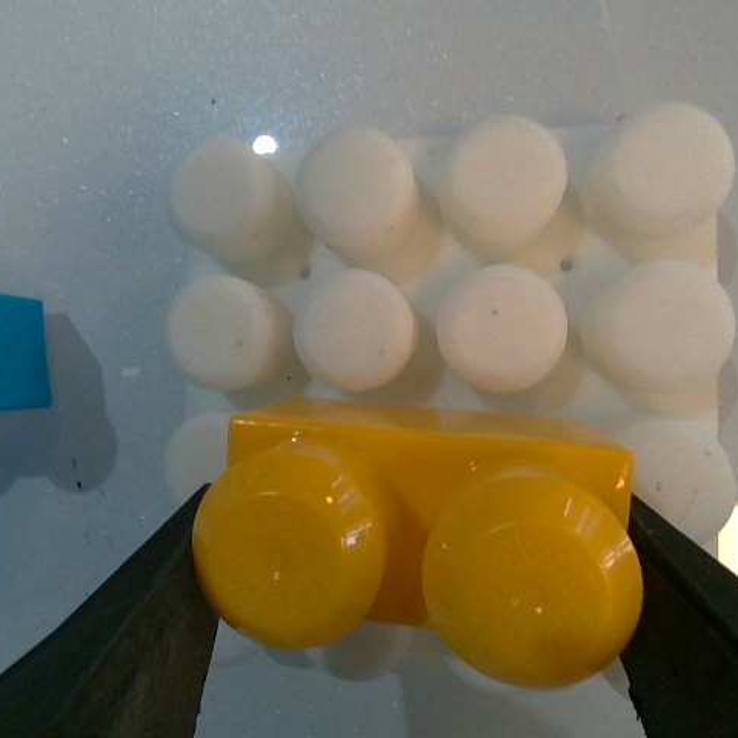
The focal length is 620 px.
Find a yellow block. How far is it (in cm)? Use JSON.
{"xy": [471, 526], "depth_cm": 7.4}
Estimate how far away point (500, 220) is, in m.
0.12
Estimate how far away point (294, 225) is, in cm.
14.6
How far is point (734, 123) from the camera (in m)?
0.14
